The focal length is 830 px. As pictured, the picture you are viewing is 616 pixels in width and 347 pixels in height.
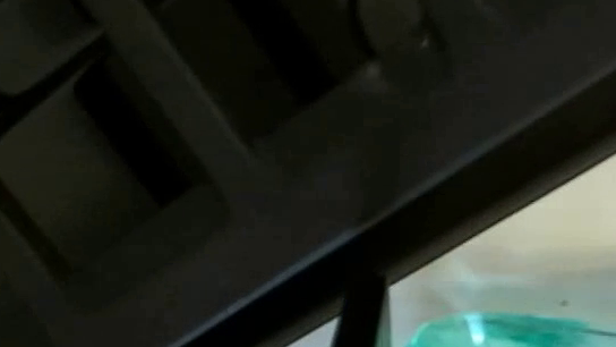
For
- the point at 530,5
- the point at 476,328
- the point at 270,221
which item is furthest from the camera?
the point at 476,328

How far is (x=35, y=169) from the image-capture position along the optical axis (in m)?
0.21

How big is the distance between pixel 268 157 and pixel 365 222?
0.85 inches

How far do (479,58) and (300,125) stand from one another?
35 mm

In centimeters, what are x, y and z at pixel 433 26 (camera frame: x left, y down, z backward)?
(-2.2, -2.6, -14.5)

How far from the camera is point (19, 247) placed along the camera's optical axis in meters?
0.18

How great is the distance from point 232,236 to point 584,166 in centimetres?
7.5

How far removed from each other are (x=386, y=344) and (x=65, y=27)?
10.8cm

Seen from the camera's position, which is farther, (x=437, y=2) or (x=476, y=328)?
(x=476, y=328)

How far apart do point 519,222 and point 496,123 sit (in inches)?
1.65

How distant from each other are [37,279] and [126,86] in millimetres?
47

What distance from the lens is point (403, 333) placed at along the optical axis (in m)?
0.20

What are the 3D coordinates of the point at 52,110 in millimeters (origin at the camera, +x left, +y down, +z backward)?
(58, -14, -209)

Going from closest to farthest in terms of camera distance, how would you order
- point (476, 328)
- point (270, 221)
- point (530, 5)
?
point (530, 5) < point (270, 221) < point (476, 328)

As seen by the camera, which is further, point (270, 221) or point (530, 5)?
point (270, 221)

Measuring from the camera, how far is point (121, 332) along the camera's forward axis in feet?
0.58

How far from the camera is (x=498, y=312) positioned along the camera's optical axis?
0.19m

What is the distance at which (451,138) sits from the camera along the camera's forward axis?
0.487 feet

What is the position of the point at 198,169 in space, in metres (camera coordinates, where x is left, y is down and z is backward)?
(0.020, -0.001, -0.166)

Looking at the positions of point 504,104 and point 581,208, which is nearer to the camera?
point 504,104

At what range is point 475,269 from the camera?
18.6cm

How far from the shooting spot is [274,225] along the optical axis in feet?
0.53

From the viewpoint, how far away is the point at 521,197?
0.585 ft
